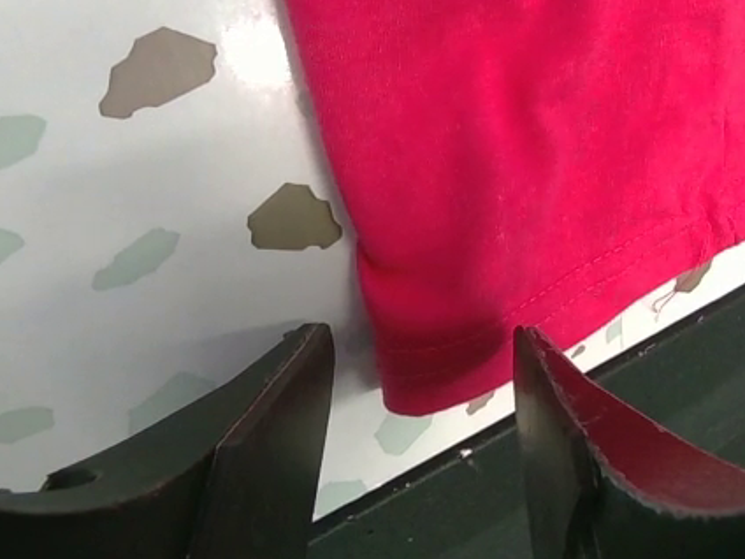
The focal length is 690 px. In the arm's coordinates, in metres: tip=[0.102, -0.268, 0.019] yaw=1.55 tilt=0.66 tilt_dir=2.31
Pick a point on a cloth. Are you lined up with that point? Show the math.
Cloth: pixel (600, 29)
Going straight down, the gripper lands at: (409, 329)
Gap right in the picture ≈ 0.047 m
Gap up in the picture ≈ 0.062 m
Picture right, in the arm's axes = (cos(yaw), sin(yaw)) = (cos(1.55), sin(1.55)) = (0.021, 1.000)
Picture up, in the arm's axes = (-sin(yaw), cos(yaw)) = (-1.000, 0.021)
Move = gap right × picture right + gap up × picture up = 0.047 × (0.021, 1.000) + 0.062 × (-1.000, 0.021) = (-0.061, 0.048) m
Goal = tip + move = (0.102, -0.268) + (-0.061, 0.048) = (0.041, -0.220) m
Distance to move = √((-0.061)² + 0.048²) = 0.078 m
Lined up (within 0.02 m)? 0.078 ≥ 0.02, so no
